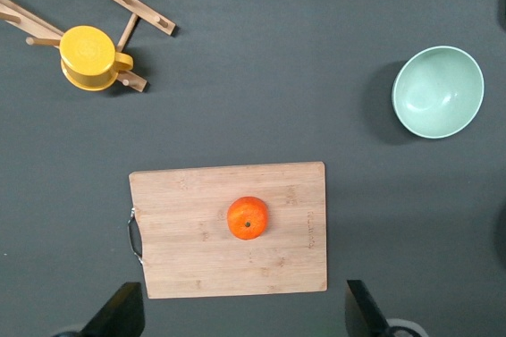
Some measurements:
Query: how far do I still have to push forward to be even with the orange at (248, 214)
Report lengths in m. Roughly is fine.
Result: 0.38
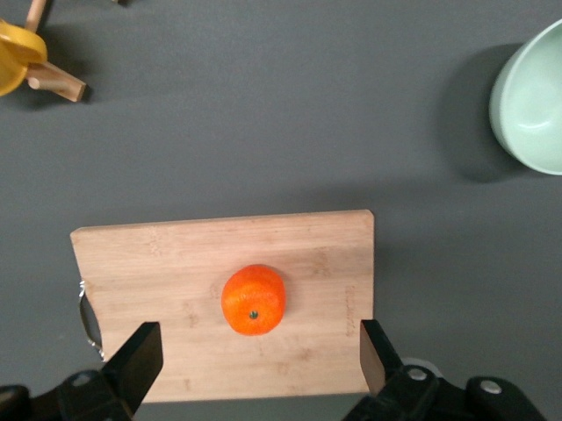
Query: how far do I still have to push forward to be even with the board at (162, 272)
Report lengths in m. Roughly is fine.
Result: 0.22
